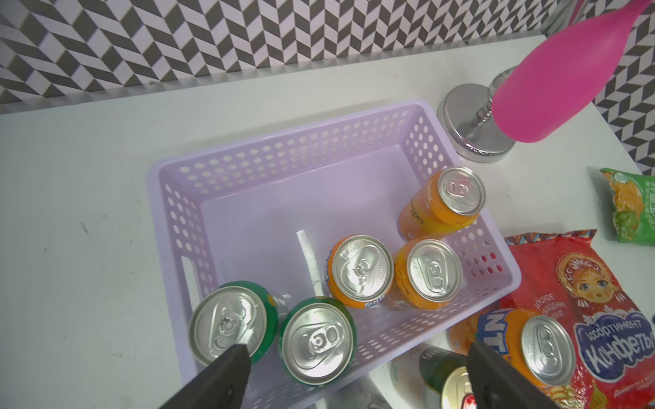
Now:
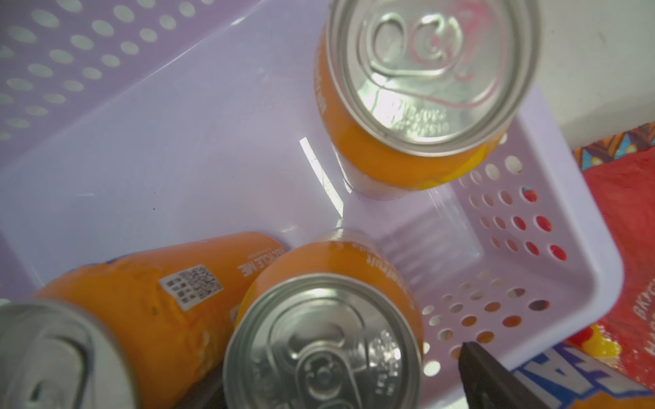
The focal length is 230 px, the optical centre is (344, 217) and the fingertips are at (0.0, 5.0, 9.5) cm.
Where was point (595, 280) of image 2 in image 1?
[512, 277]
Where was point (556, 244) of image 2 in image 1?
[498, 264]
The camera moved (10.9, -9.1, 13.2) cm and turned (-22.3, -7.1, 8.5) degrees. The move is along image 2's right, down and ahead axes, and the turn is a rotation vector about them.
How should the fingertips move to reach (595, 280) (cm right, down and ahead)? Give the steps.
In image 1: (512, 277)
Lens distortion: small
Without the rotation = (512, 277) rotated by (22.3, 7.1, -8.5) degrees = (561, 157)
Parallax in y = 157 - 280 = -123 px
Pixels from centre = 157 - 217 = -60 px
Depth = (focal length · move down - pixels from centre · move ahead) / parallax = (230 · (-9.1) - (-60) · 13.2) / (-123) = (-2093 - (-792)) / (-123) = -1301 / (-123) = 10.6 cm
Right of the camera ≈ 11.6 cm
Down from the camera ≈ 2.7 cm
Offset = (right, down, depth) - fingertips = (11.6, 2.7, 10.6) - (0.0, 5.0, 9.5) = (11.6, -2.3, 1.1) cm
Between the fingers? no
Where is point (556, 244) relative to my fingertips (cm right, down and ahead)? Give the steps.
In image 1: (498, 264)
Lens distortion: small
Without the rotation = (498, 264) rotated by (22.3, 7.1, -8.5) degrees = (546, 145)
Parallax in y = 145 - 244 = -99 px
Pixels from centre = 145 - 217 = -72 px
Depth = (focal length · move down - pixels from centre · move ahead) / parallax = (230 · (-9.1) - (-72) · 13.2) / (-99) = (-2093 - (-950.4)) / (-99) = -1142.6 / (-99) = 11.5 cm
Right of the camera ≈ 10.6 cm
Down from the camera ≈ 1.2 cm
Offset = (right, down, depth) - fingertips = (10.6, 1.2, 11.5) - (0.0, 5.0, 9.5) = (10.6, -3.8, 2.0) cm
Between the fingers? no
